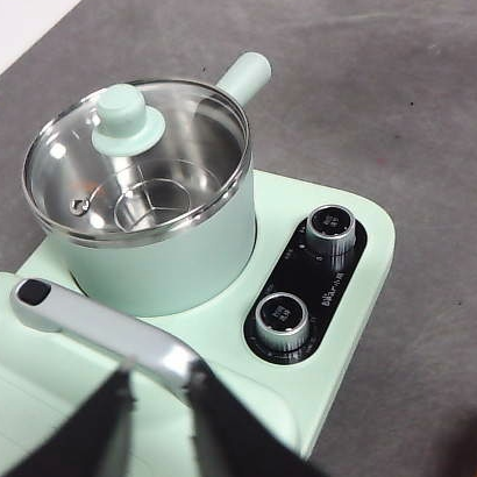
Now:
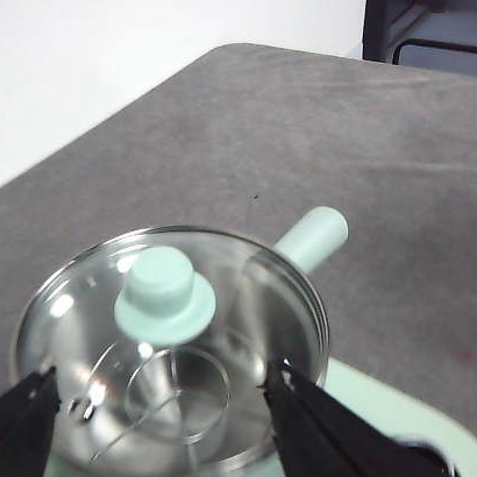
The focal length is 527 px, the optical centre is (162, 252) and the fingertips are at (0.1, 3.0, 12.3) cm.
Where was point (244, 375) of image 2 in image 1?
[199, 188]
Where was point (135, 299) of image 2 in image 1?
[104, 126]
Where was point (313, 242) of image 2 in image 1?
[244, 81]
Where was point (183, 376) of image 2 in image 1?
[155, 201]
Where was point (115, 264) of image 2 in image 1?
[91, 120]
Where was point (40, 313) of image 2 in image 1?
[41, 153]
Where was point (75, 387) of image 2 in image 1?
[75, 196]
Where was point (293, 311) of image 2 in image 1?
[225, 127]
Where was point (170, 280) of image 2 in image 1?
[127, 104]
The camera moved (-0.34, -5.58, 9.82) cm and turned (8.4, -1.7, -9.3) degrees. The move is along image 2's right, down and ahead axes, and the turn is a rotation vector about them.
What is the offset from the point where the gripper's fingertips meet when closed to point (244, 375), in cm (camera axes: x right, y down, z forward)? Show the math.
In image 1: (199, 188)
Lens distortion: small
With the camera's turn undone = (199, 188) rotated by (-8.4, 1.7, 9.3) degrees = (218, 273)
Disparity in y = 273 − 375 = -102 px
Pixels from centre = 273 − 252 = 21 px
Depth = (focal length × move down − pixels from centre × move ahead) / disparity = (527 × (-5.58) − 21 × 9.82) / (-102) = (-2940.66 − 206.22) / (-102) = -3146.88 / (-102) = 30.9 cm
Right of the camera = (x − centre x) × depth / focal length = (244 − 162) × 30.9 / 527 = 4.8 cm
Down from the camera = (y − centre y) × depth / focal length = (375 − 252) × 30.9 / 527 = 7.2 cm
Offset = (right, down, depth) − fingertips = (4.8, 7.2, 30.9) − (0.1, 3.0, 12.3) = (4.7, 4.2, 18.6) cm
Between the fingers? no
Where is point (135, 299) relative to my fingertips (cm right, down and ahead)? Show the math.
In image 1: (104, 126)
Lens distortion: small
With the camera's turn undone = (104, 126) rotated by (-8.4, 1.7, 9.3) degrees = (135, 199)
Disparity in y = 199 − 299 = -100 px
Pixels from centre = 199 − 252 = -53 px
Depth = (focal length × move down − pixels from centre × move ahead) / disparity = (527 × (-5.58) − (-53) × 9.82) / (-100) = (-2940.66 − (-520.46)) / (-100) = -2420.2 / (-100) = 24.2 cm
Right of the camera = (x − centre x) × depth / focal length = (135 − 162) × 24.2 / 527 = -1.2 cm
Down from the camera = (y − centre y) × depth / focal length = (299 − 252) × 24.2 / 527 = 2.2 cm
Offset = (right, down, depth) − fingertips = (-1.2, 2.2, 24.2) − (0.1, 3.0, 12.3) = (-1.3, -0.8, 11.9) cm
Between the fingers? no
